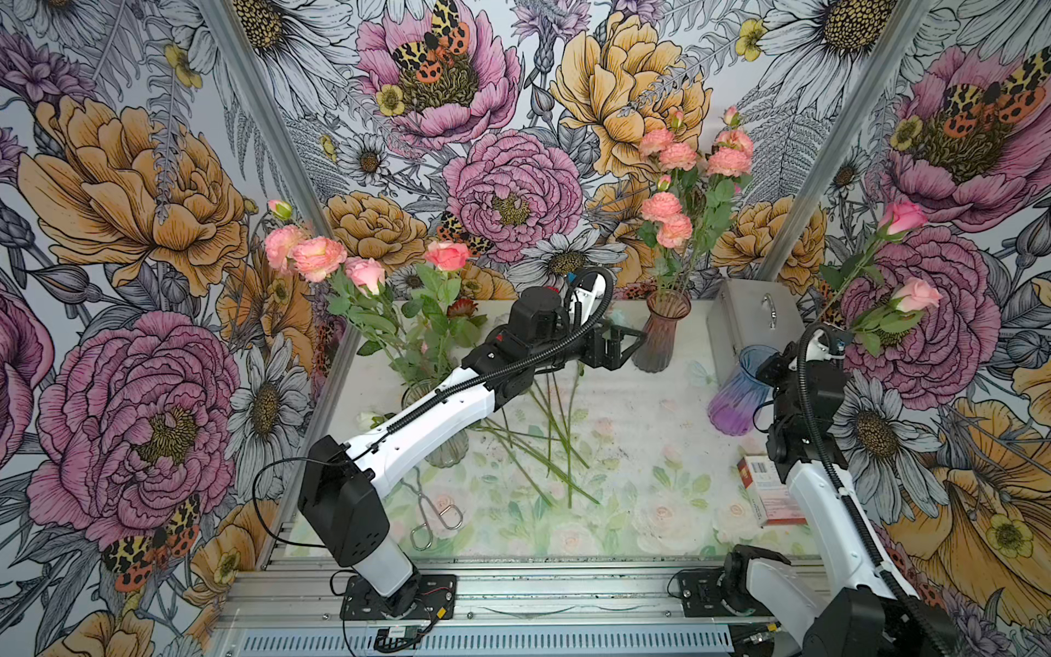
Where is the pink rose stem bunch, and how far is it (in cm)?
(356, 285), 66.6 cm
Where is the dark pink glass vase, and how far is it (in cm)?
(664, 306), 98.2 cm
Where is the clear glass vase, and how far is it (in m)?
(451, 454), 0.902 m
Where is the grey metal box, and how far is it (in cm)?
(737, 317), 99.5 cm
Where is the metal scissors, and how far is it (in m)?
(421, 539), 0.825 m
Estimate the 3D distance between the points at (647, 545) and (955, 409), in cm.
56.1
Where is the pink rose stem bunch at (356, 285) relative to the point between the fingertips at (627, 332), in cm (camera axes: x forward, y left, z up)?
-4.0, 44.2, 7.4
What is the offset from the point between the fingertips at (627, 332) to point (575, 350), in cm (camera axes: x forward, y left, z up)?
-7.2, 9.5, -3.0
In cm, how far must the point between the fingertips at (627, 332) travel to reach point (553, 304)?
20.0
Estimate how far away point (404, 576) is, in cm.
63.3
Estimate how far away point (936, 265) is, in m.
0.700
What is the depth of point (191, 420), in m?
0.679
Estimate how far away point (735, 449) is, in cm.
94.9
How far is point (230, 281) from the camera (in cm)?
76.5
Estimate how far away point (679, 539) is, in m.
0.823
